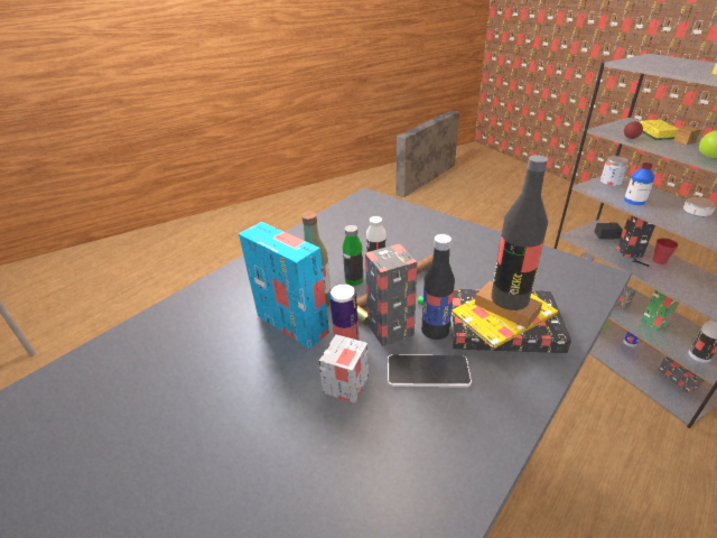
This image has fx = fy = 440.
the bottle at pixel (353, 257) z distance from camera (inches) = 40.8
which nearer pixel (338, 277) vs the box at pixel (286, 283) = box at pixel (286, 283)
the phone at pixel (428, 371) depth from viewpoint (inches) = 33.2
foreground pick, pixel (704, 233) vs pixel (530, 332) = pixel (530, 332)
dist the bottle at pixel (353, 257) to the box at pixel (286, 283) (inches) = 9.2
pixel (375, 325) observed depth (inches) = 36.0
